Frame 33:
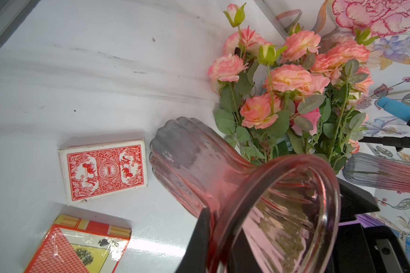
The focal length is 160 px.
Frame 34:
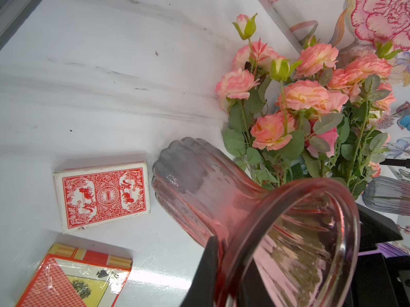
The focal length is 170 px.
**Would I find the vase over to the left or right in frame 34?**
Right

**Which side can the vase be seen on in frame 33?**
Right

